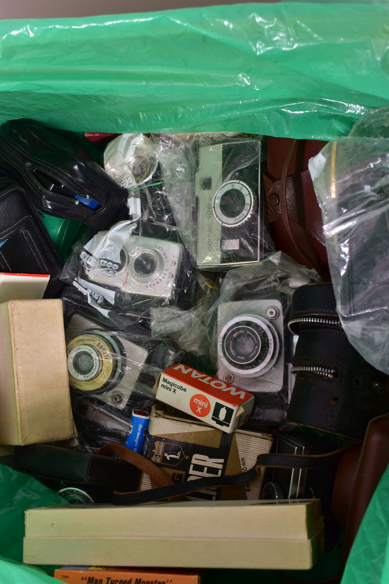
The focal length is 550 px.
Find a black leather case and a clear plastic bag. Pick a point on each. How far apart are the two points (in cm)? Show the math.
Black leather case: at (76, 466), depth ≈ 51.1 cm
Clear plastic bag: at (258, 333), depth ≈ 55.2 cm
Offset in the image plane ≈ 21.3 cm
Depth offset = 55.2 - 51.1 = 4.1 cm
Straight-line distance = sqrt(offset in the image plane^2 + depth offset^2) = sqrt(21.3^2 + 4.1^2) = 21.7 cm
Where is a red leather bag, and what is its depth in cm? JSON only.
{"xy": [295, 202], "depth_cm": 52.8}
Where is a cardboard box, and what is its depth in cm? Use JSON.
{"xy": [177, 534], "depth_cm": 42.0}
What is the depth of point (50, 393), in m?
0.554
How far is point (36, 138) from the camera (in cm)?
57.9
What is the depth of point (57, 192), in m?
0.578
